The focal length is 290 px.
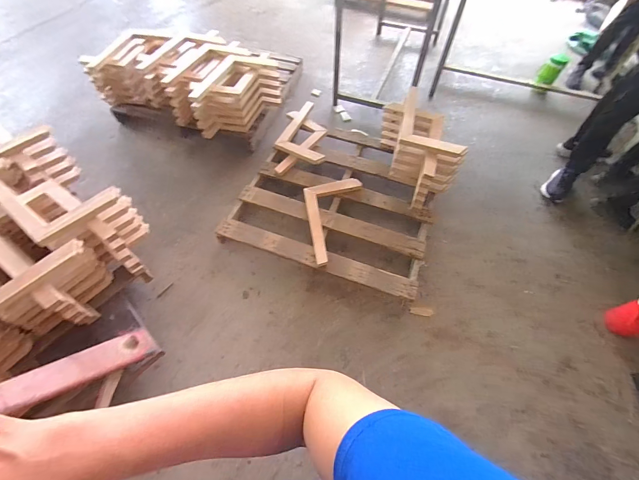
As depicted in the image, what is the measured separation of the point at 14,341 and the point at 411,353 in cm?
146.1

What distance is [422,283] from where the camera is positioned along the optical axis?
133.4 centimetres

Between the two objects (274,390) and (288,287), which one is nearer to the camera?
(274,390)

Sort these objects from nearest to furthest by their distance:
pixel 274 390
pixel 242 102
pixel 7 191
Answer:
pixel 274 390 → pixel 7 191 → pixel 242 102

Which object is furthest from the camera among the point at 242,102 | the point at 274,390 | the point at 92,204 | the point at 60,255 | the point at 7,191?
the point at 242,102

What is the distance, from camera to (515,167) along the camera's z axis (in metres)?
1.626

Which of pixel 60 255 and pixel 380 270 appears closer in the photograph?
pixel 60 255

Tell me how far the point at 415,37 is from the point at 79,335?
2652 millimetres

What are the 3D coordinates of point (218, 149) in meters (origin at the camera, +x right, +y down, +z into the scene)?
(-0.605, -0.543, 1.762)

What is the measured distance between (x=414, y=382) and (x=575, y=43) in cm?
241.2

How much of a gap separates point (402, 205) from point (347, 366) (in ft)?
2.586

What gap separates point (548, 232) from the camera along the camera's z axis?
4.803ft

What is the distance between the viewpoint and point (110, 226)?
44.32 inches

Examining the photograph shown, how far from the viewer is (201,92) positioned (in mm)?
1555

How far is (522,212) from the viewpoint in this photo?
1535 mm

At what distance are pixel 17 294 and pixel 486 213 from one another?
1.985m

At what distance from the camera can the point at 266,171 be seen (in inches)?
63.37

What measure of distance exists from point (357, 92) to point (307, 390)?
87.04 inches

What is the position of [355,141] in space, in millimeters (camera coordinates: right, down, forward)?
(208, -568, 1707)

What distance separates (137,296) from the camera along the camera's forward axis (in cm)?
129.8

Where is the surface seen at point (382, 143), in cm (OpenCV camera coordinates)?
(34.6, -53.2, 162.1)

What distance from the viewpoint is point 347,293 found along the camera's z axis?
52.69 inches

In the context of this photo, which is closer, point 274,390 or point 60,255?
point 274,390
